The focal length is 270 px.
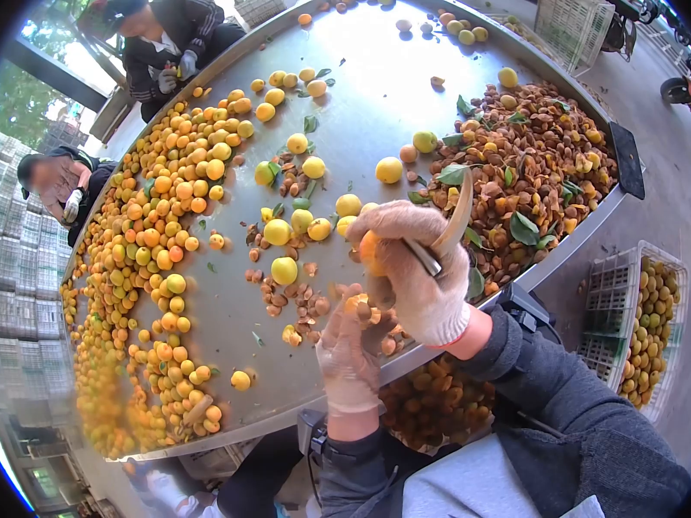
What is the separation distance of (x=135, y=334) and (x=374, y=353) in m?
0.736

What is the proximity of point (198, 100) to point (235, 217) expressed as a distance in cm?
55.9

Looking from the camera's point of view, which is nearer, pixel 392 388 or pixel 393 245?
pixel 393 245

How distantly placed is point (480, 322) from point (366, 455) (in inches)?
8.48

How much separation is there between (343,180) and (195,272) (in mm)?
379

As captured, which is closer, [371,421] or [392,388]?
[371,421]

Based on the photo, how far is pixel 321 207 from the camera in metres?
0.480

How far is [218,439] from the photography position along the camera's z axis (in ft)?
1.349

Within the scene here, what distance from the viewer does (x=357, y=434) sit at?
258mm

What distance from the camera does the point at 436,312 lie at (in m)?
0.188

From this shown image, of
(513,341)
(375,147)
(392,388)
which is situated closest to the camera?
(513,341)

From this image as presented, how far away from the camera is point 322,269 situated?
0.453 meters

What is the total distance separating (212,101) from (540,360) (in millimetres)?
1029

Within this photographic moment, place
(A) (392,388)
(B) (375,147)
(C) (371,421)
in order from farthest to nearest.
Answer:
(A) (392,388) > (B) (375,147) > (C) (371,421)

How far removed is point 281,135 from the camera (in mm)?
557

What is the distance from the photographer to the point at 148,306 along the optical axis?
0.656 m

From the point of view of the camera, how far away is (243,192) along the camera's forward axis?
1.848 ft

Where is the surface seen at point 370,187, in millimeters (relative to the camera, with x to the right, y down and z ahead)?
(44, -125, 454)

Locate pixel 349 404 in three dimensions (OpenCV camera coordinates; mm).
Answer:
(3, 157, 256)

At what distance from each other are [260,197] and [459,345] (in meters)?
0.481

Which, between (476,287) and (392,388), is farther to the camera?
(392,388)

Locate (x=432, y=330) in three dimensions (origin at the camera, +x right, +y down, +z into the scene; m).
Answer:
(0.069, 0.058, 0.201)

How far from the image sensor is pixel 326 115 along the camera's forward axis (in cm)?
52.2
